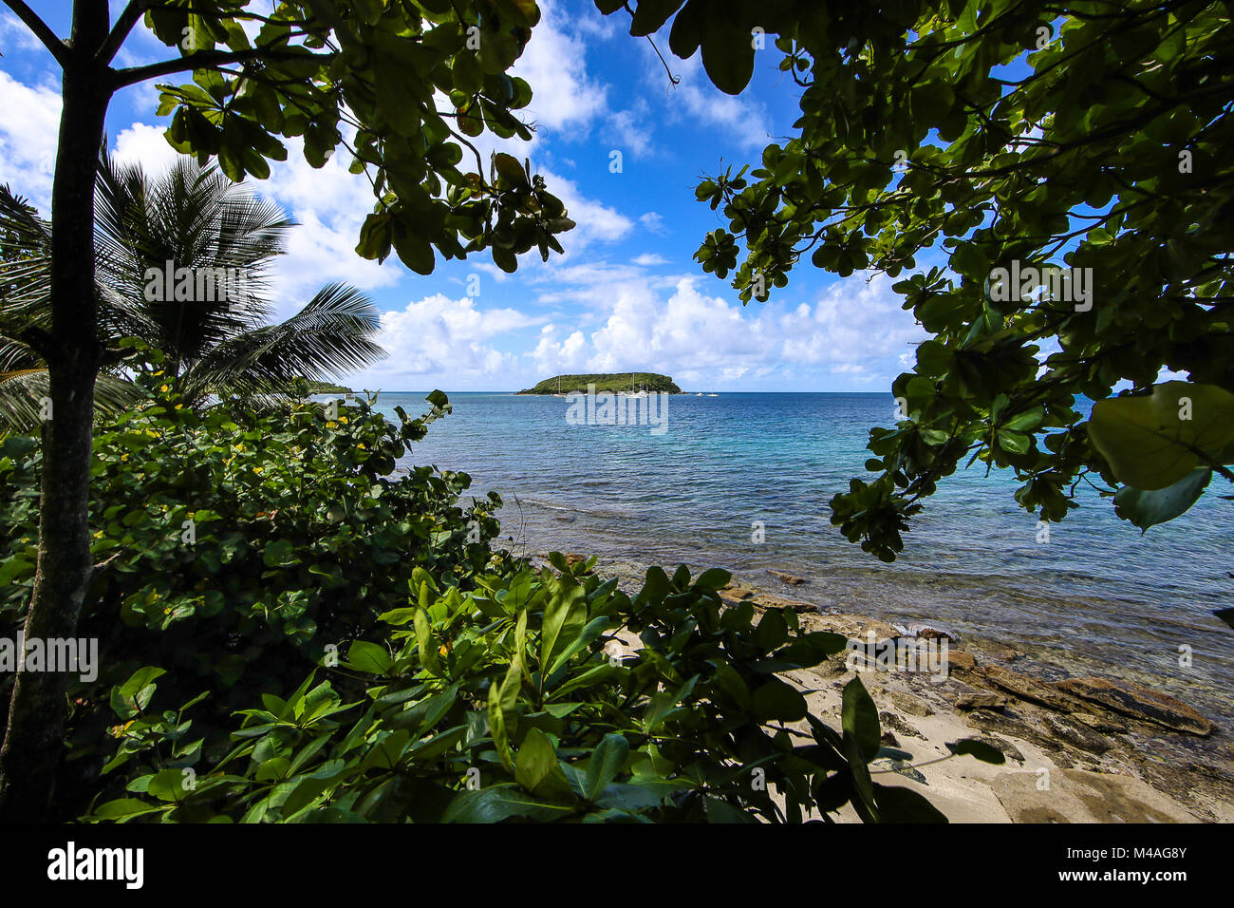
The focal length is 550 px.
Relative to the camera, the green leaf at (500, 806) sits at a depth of 0.8 meters.
